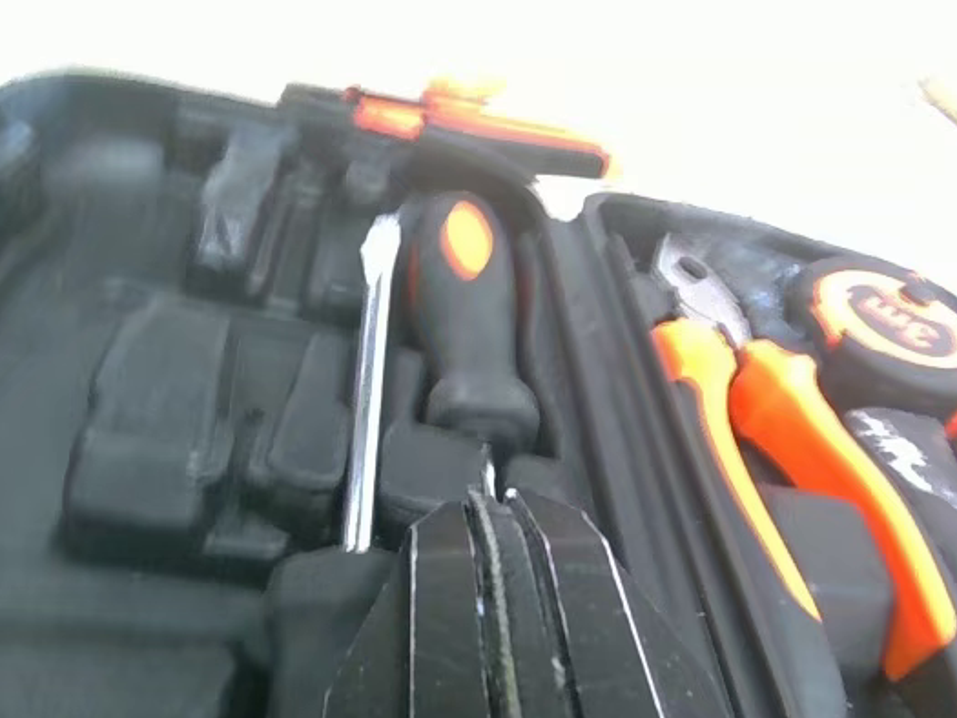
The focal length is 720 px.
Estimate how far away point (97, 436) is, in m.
0.120
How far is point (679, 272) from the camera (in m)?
0.206
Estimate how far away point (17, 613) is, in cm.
10.3
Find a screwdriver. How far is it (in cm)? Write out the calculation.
Position in the image: (462, 290)
Edge pixels: (419, 335), (514, 319)
Apparent span = √((514 - 419)² + (335 - 319)²) = 96 px
Actual span ≈ 2.3 cm
Depth = focal length · actual span / apparent span = 720 · 2.3 / 96 = 17.2 cm
